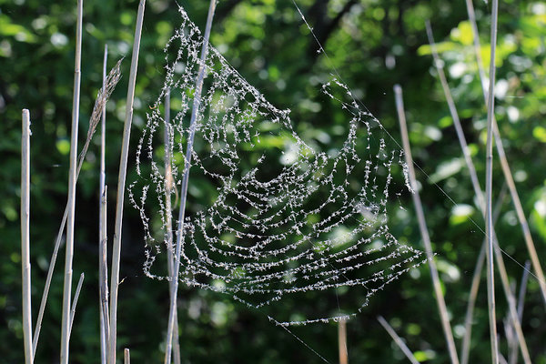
Q1. Looking at this photo, what's the depth of the pale grass stem at (82, 155)? No need to be exact.
A1. Roughly 102 centimeters.

